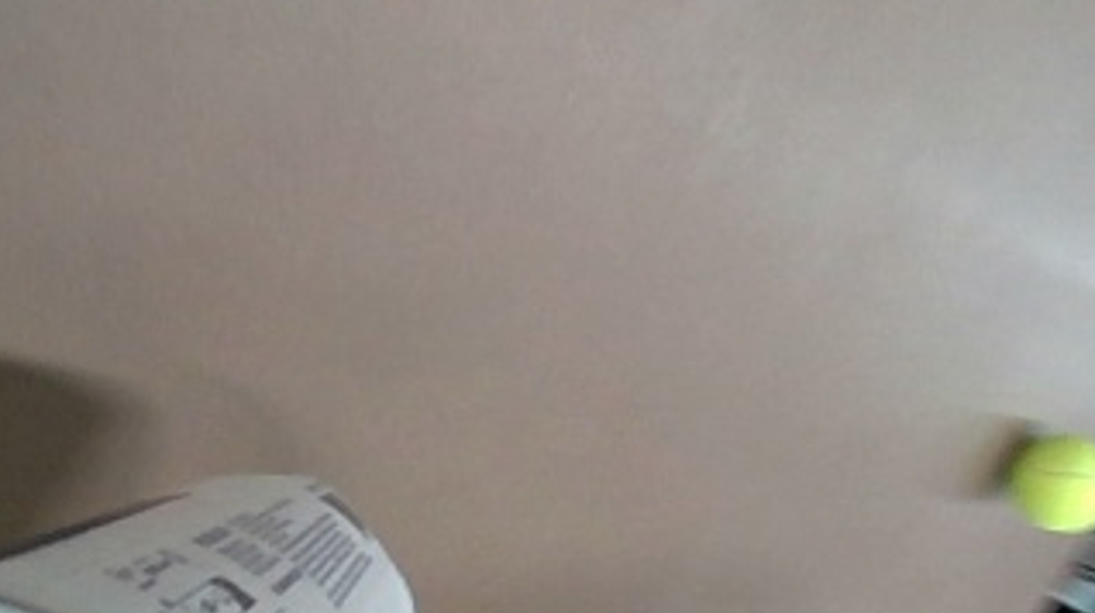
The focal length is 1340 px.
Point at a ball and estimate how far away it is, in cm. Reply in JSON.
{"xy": [1065, 476], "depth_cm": 88.5}
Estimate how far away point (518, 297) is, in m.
0.437
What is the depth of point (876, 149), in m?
0.557
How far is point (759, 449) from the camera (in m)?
0.623
